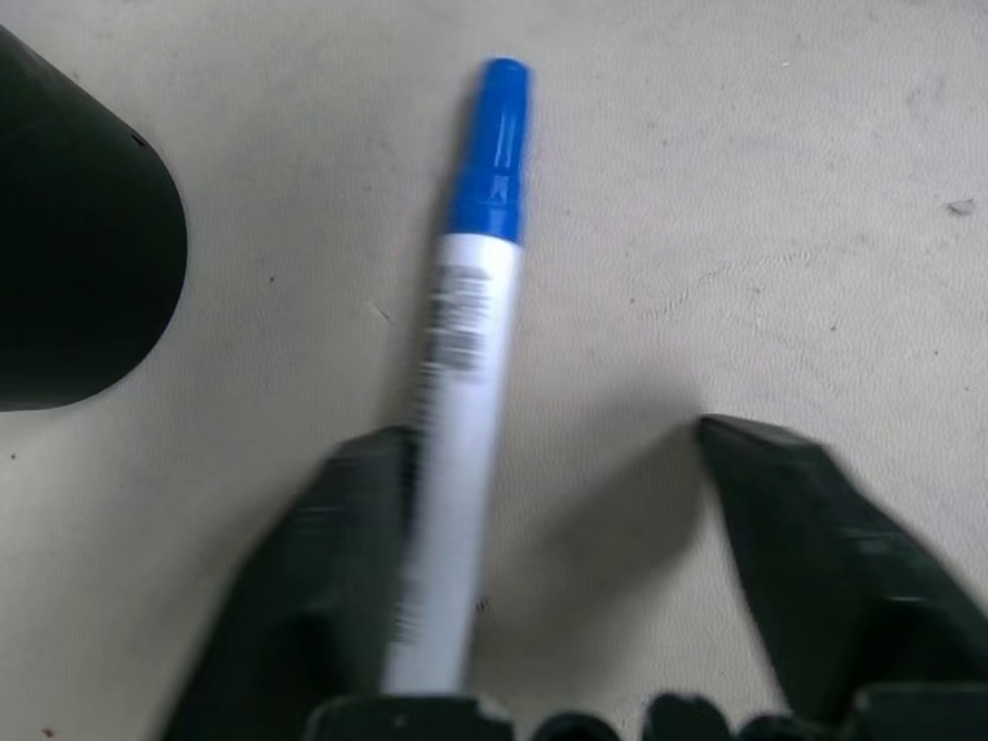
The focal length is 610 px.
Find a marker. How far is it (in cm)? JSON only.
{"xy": [479, 266], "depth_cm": 10.3}
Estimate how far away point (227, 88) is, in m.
0.117
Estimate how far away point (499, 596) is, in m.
0.106
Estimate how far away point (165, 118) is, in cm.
11.8
